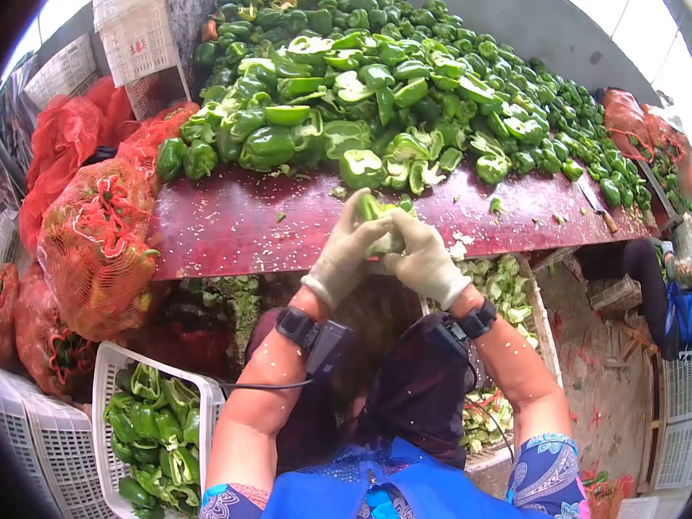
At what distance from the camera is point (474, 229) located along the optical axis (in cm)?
54.3

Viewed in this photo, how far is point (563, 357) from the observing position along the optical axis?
740 mm

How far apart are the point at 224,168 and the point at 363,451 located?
648 millimetres

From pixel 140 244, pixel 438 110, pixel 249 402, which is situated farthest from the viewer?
pixel 438 110

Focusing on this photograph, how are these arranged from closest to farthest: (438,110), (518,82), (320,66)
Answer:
(320,66) < (438,110) < (518,82)

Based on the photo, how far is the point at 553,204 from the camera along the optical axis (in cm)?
61.7

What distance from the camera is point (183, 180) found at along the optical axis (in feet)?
1.805

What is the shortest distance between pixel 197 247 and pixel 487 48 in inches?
45.18

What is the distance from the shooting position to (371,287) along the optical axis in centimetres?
86.2

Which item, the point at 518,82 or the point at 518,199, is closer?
the point at 518,199

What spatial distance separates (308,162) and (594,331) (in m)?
1.353

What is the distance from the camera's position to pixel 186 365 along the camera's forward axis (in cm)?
66.6

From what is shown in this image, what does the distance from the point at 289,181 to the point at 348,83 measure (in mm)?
268

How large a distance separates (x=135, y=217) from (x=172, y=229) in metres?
0.108

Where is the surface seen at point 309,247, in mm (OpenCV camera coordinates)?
(-68, -22, 496)

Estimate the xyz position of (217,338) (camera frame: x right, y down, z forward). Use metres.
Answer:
(-0.374, 0.227, 0.683)

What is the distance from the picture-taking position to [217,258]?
0.471 meters

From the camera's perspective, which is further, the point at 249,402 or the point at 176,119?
the point at 176,119

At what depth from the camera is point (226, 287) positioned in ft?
2.705

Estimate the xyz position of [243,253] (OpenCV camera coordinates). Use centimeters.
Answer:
(-19.5, -1.1, 48.1)

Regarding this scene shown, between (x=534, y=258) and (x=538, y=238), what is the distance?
0.373m

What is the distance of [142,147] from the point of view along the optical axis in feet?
1.759
